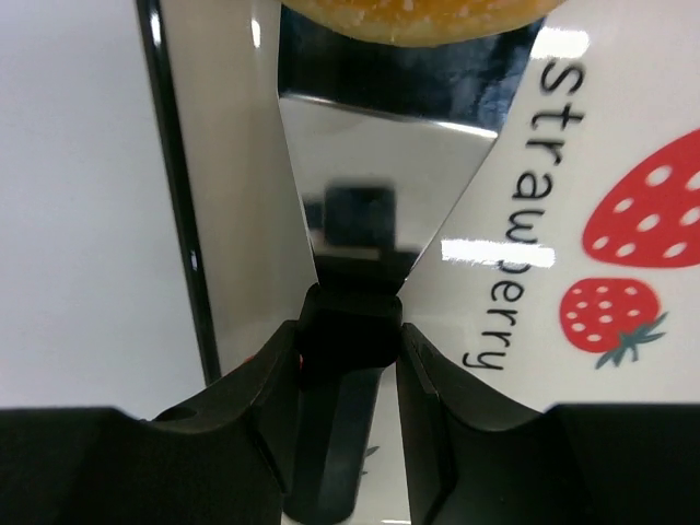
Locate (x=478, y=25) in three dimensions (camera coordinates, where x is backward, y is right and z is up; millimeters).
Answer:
(-82, 23, 47)

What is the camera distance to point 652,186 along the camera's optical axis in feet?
0.41

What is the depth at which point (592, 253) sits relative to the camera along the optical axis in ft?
0.45

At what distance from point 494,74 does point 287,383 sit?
0.278ft

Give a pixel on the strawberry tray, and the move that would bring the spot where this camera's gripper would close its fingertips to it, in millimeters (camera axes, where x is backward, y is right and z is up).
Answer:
(547, 104), offset (34, 54, 65)

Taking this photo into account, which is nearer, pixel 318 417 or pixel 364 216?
pixel 364 216

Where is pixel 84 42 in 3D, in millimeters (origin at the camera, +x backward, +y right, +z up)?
(-112, -72, 60)

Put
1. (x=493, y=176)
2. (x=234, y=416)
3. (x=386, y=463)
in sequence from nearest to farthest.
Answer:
(x=234, y=416) → (x=493, y=176) → (x=386, y=463)

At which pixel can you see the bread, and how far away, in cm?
(416,16), 8.2 cm

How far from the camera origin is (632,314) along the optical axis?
0.485 ft

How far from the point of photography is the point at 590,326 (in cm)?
15.1

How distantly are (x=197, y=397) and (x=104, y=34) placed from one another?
9.7 cm

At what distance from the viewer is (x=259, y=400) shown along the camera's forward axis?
0.08 meters

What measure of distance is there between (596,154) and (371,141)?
0.223ft

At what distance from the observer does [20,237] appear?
0.469 ft

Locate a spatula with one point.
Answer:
(377, 186)

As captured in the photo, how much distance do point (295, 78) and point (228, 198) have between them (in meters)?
0.05

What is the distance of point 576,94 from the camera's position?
0.11m

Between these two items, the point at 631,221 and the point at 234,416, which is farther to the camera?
the point at 631,221

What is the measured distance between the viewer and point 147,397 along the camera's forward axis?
0.590 feet
